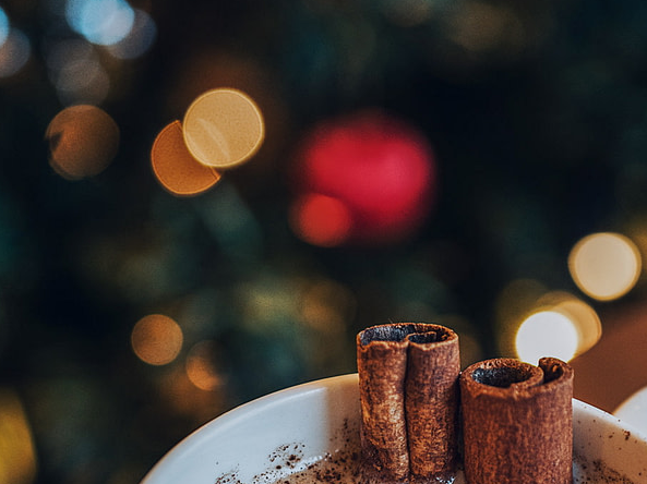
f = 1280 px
The distance from the camera to the rolled cinnamon stick near (408, 399) is 18.6 centimetres.
The width of the rolled cinnamon stick near (408, 399) is 1.4 centimetres.
